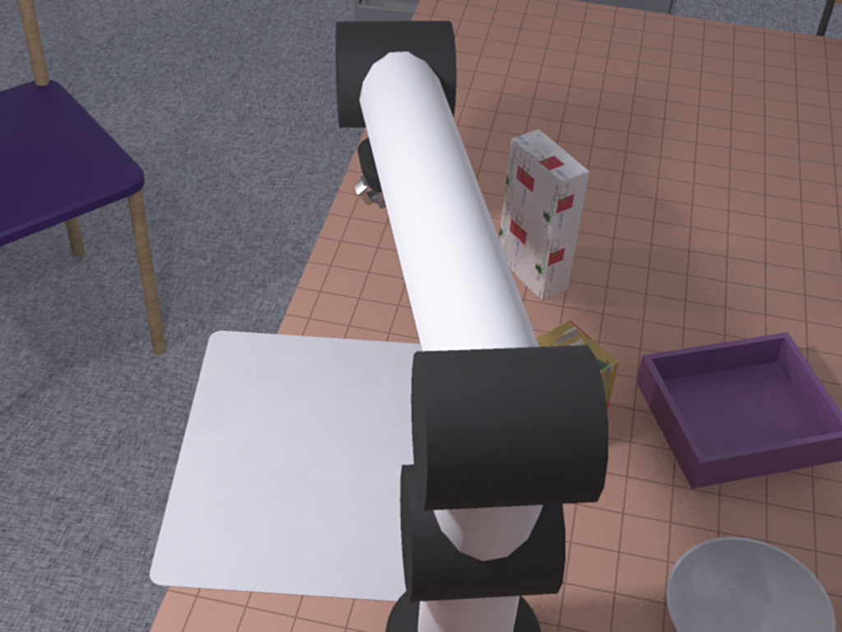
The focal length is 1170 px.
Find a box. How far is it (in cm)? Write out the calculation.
Location: (542, 212)
Edge pixels: (533, 291), (551, 140)
Size in the image = √((551 − 533)² + (291 − 140)²) = 152 px
Physical size ≈ 18.5 cm
Distance from the camera = focal length × physical size ÷ size in the image = 1170 × 18.5 ÷ 152 = 142.4 cm
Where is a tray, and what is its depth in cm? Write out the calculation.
Location: (741, 409)
Edge pixels: (658, 423), (827, 392)
Size in the image = √((827 − 658)² + (423 − 392)²) = 172 px
Physical size ≈ 18.3 cm
Distance from the camera = focal length × physical size ÷ size in the image = 1170 × 18.3 ÷ 172 = 124.5 cm
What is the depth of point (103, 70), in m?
3.23
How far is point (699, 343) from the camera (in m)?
1.34
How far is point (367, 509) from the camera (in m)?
1.15
